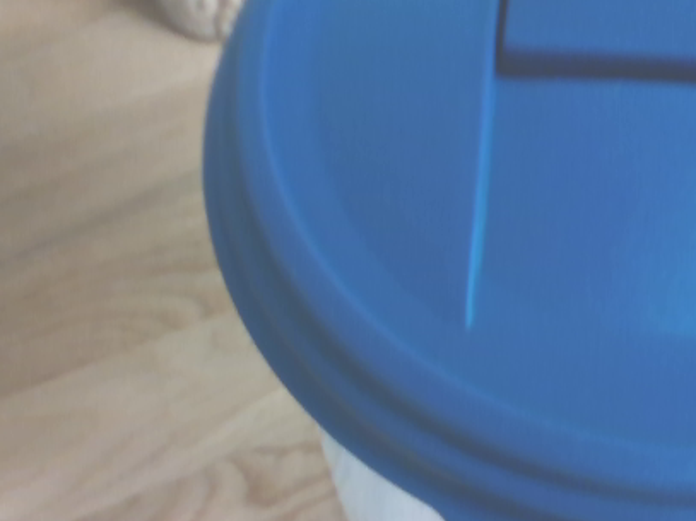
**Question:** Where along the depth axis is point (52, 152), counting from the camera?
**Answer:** About 414 mm

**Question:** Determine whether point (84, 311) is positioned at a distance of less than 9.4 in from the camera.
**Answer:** Nope

